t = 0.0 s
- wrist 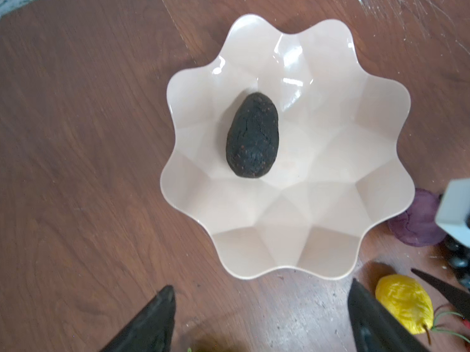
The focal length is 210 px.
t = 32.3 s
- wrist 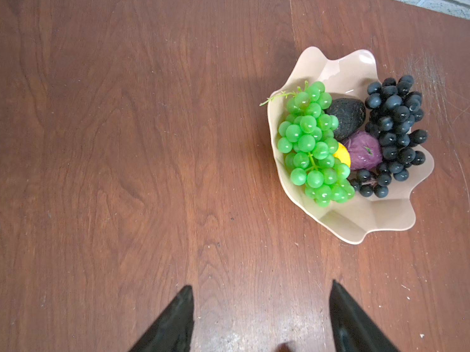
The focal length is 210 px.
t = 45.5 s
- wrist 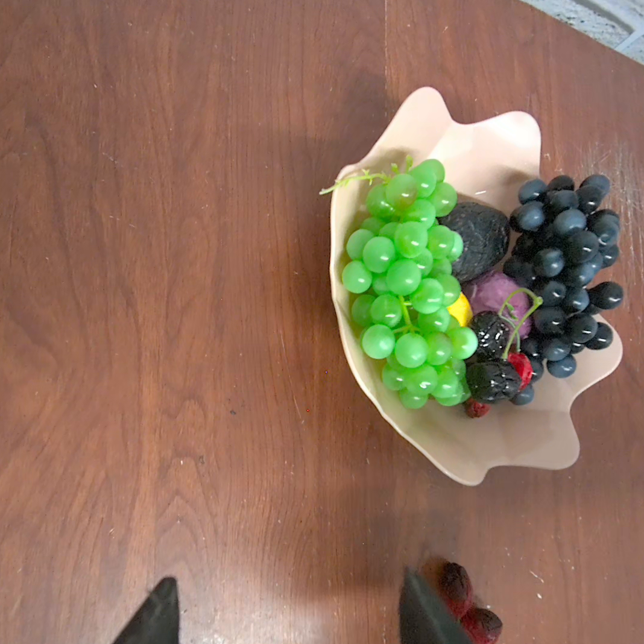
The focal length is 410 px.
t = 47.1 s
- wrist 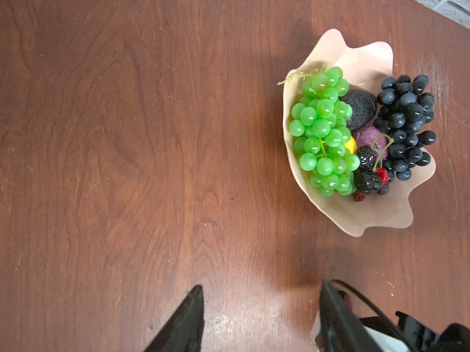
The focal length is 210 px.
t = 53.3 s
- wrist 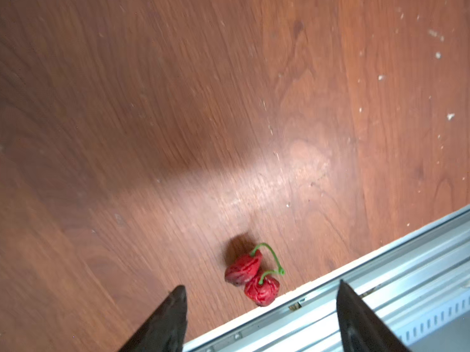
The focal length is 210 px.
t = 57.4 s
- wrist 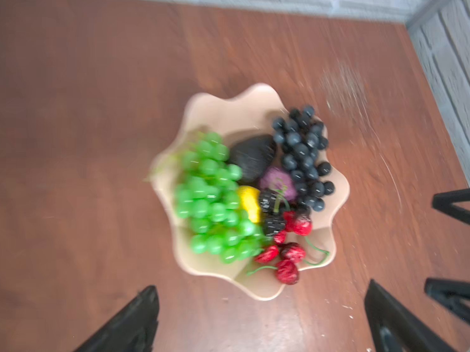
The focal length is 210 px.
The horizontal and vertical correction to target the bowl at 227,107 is 5 cm to the left and 3 cm up.
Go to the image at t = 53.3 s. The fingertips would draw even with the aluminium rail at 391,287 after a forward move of 10 cm.
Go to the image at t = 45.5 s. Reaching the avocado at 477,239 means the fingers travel 13 cm to the right, 3 cm up and 22 cm forward.
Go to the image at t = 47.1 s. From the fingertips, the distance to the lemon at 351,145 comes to 22 cm.
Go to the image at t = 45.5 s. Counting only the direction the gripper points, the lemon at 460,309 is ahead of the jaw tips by 19 cm.
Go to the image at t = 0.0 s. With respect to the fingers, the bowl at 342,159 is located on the right.
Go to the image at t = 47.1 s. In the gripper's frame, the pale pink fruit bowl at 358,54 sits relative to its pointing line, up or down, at 9 cm up.
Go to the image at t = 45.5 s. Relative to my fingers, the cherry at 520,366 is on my right.
